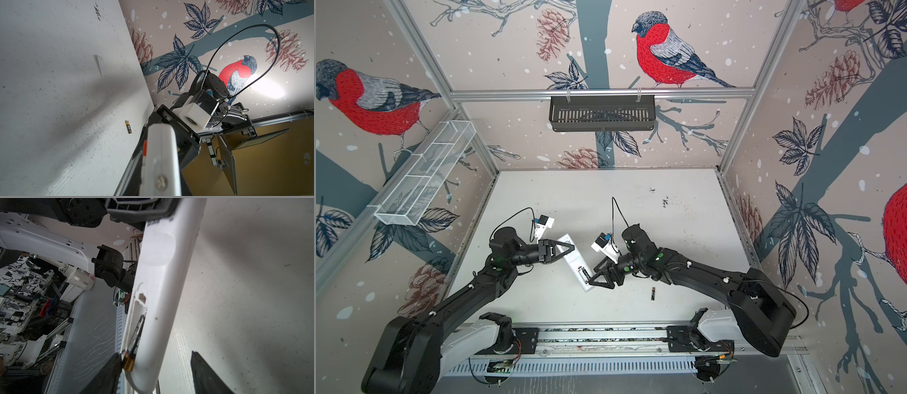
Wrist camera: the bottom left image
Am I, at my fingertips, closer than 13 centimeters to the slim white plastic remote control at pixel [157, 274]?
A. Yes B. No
A. Yes
